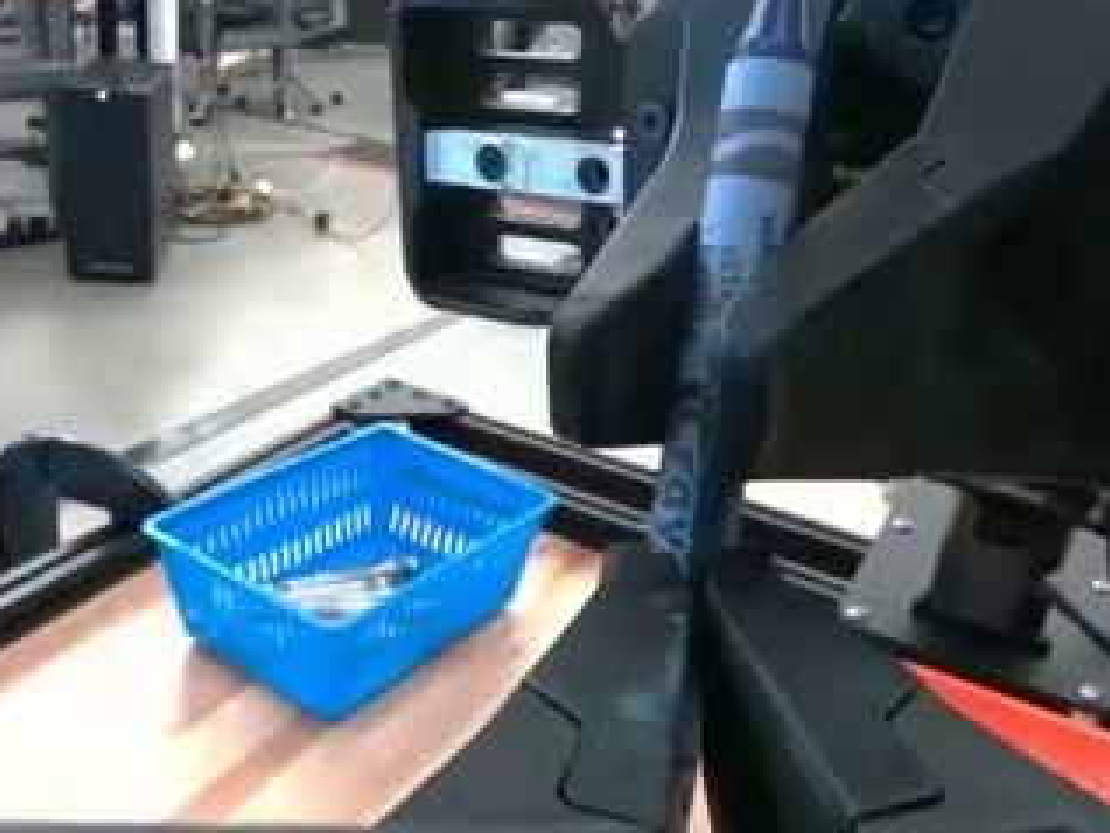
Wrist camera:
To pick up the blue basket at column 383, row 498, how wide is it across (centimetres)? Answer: 17 centimeters
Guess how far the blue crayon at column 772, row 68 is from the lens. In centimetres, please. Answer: 11 centimeters
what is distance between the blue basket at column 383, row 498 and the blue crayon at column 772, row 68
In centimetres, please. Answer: 50 centimeters
